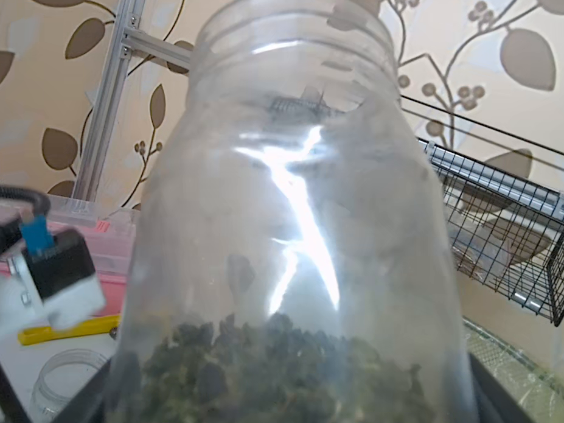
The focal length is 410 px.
1. farther from camera: the point at (x=36, y=235) or the point at (x=552, y=143)? Format: JSON
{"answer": "point at (x=552, y=143)"}
2. Tell me how far into the scene the point at (x=165, y=64) sits, measured from the camera. Answer in inches. Format: JSON
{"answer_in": 32.4}
3. At what distance from the camera does the point at (x=514, y=240) appear in inches? Format: JSON
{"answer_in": 21.3}
4. What's the depth to the point at (x=59, y=56) in inches? Format: JSON
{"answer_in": 30.2}
5. Is the point at (x=494, y=137) at less than 40 inches from the camera? Format: JSON
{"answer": true}
6. Does the point at (x=131, y=305) sit beyond the 8 inches mark from the camera? Format: JSON
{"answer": false}
7. Determine the distance from the point at (x=514, y=240) to the point at (x=552, y=143). Answer in inches. Format: JSON
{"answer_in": 5.0}
